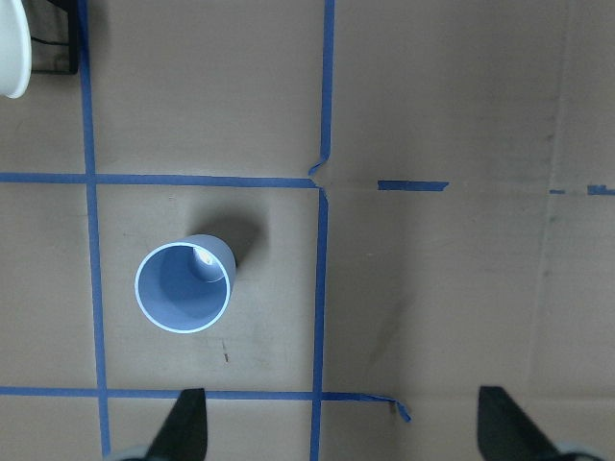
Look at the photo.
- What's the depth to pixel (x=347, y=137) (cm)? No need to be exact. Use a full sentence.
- The distance between the lens and pixel (x=347, y=137) is 46 cm.
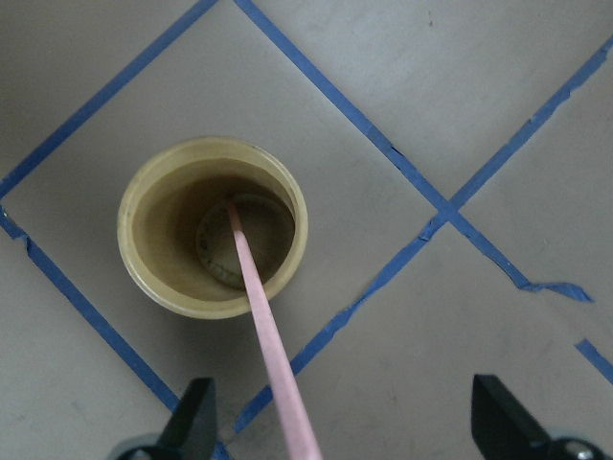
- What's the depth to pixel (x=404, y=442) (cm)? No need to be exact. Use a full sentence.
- The distance between the lens and pixel (x=404, y=442) is 31 cm.
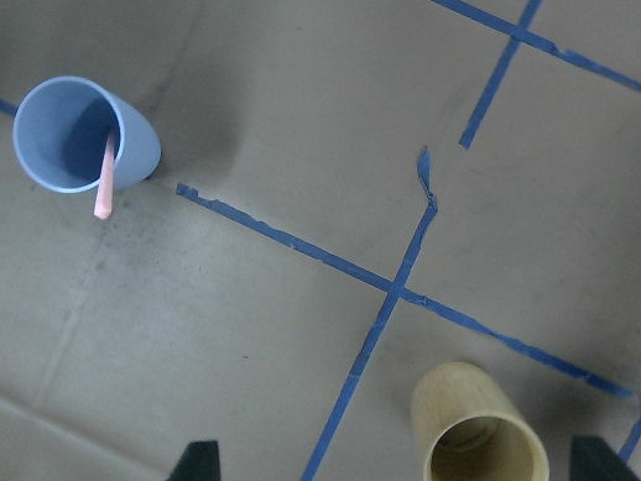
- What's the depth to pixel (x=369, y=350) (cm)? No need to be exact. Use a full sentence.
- The distance between the lens and pixel (x=369, y=350) is 50 cm.
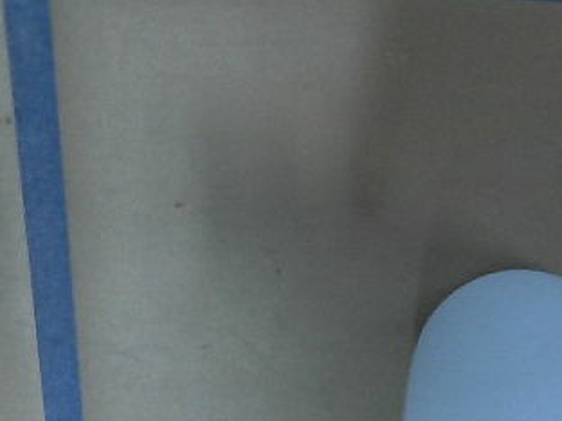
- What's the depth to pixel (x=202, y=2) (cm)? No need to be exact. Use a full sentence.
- The distance between the lens and pixel (x=202, y=2) is 19 cm.
